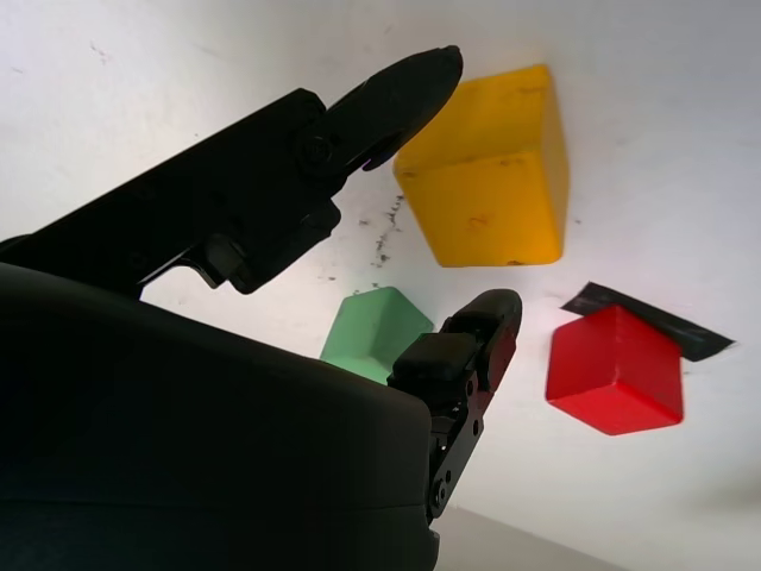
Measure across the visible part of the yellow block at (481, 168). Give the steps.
Real size ≈ 6.6 cm
Edge pixels: (466, 81), (499, 265)
Size in the image = √((499 − 466)² + (265 − 81)²) = 187 px
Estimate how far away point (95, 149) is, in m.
0.267
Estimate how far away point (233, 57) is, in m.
0.192
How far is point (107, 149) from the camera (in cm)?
26.4
